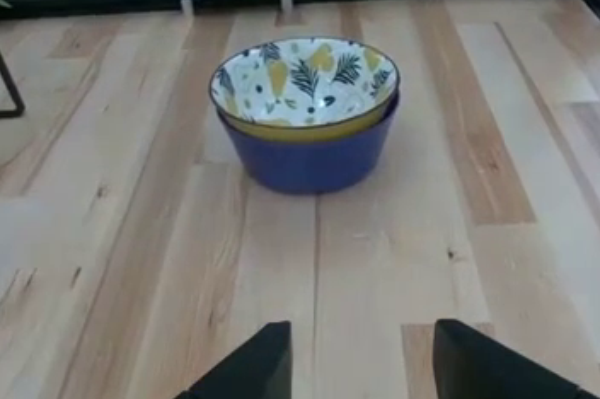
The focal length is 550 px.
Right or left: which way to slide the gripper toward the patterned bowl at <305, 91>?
left
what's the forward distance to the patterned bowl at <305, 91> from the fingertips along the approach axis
around 323 mm
